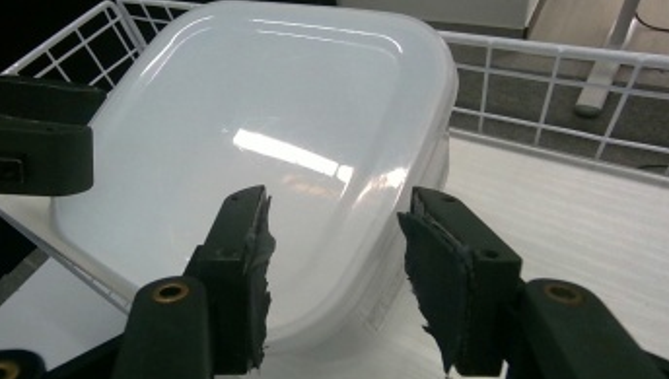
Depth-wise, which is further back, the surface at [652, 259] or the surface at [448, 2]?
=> surface at [448, 2]
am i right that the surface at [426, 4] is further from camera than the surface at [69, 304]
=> yes
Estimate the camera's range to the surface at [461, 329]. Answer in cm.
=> 7.8
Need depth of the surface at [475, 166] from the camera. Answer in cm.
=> 20.1
